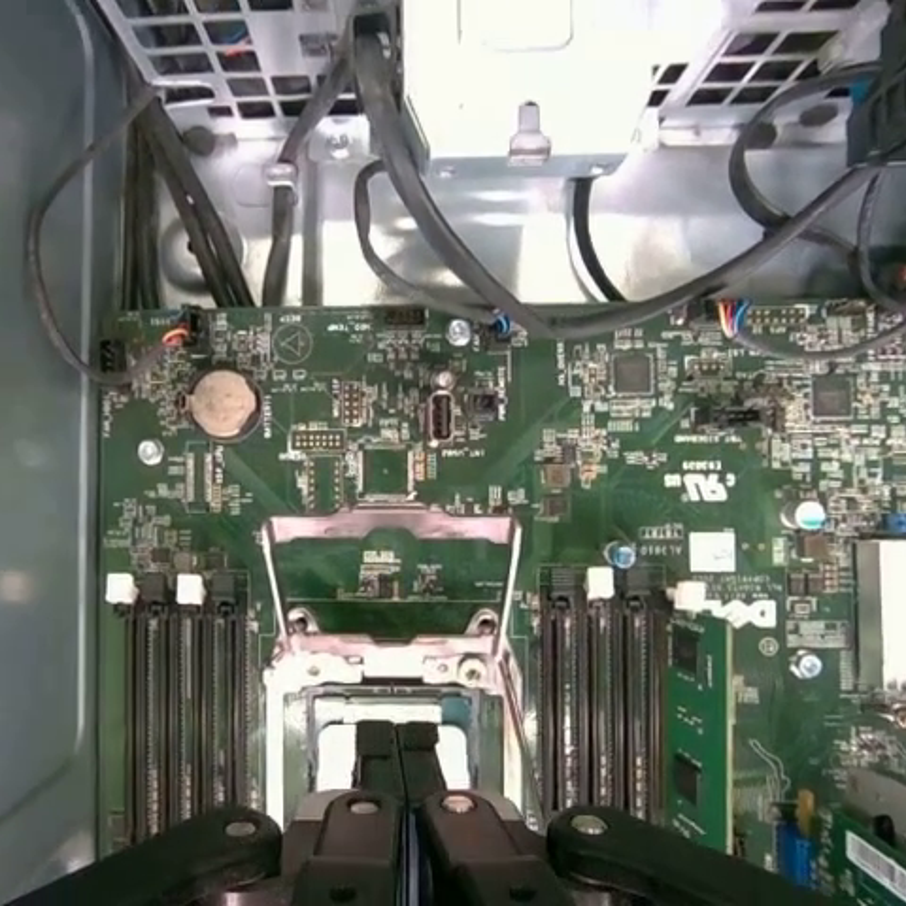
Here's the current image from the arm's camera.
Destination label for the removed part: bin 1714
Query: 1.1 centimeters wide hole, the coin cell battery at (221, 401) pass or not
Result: nope
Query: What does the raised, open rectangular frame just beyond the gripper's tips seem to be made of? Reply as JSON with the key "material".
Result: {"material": "metal"}
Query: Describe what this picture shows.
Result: A black gripper reaches into an open computer case, over a green motherboard with memory slots, a raised metal frame by the processor socket, and dark cables along the top.
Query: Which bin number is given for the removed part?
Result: Bin 1714
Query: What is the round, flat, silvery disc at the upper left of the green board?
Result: It is a coin cell battery.
